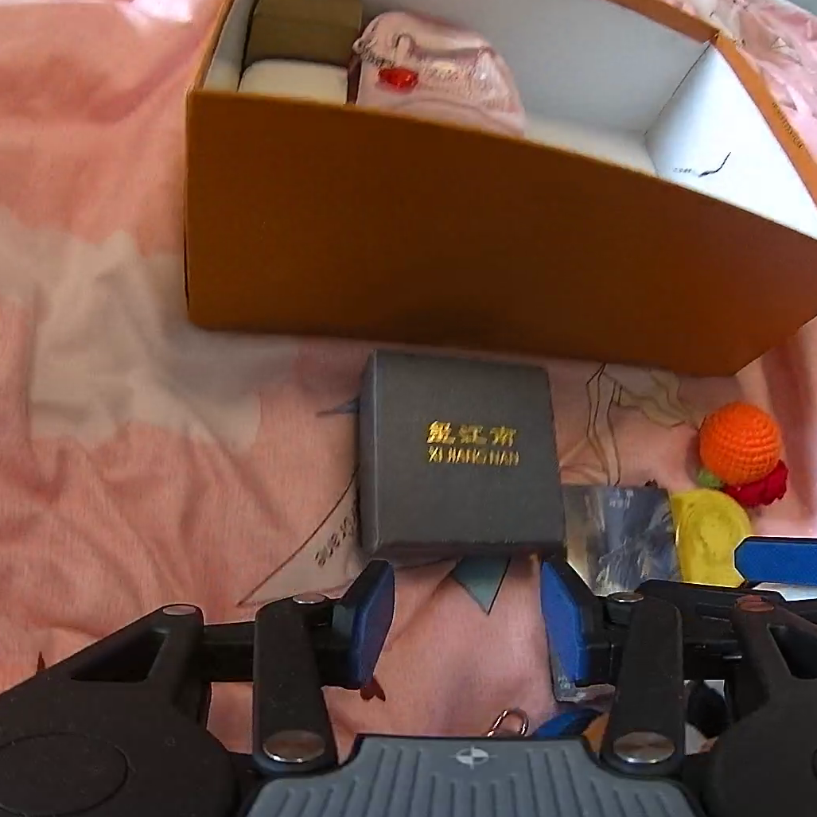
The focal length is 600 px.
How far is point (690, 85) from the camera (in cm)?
35.0
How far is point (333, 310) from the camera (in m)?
0.23
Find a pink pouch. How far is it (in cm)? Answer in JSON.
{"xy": [444, 71], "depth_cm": 27.0}
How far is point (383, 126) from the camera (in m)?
0.15
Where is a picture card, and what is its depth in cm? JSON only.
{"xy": [620, 538], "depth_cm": 24.0}
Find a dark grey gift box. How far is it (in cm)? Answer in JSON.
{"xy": [460, 467], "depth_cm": 21.5}
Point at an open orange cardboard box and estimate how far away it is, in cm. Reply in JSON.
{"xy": [470, 242], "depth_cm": 19.9}
